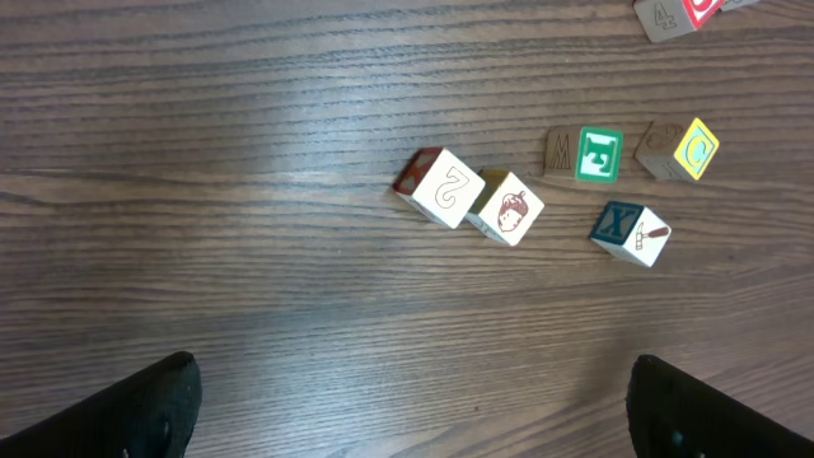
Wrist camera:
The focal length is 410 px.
Will a move to the left bring the gripper farther from the pale block near [506, 209]? Return a boolean.
Answer:
true
In which horizontal direction in the image should the gripper be moved to increase its clearance from the animal block near [439, 185]?
Answer:
left
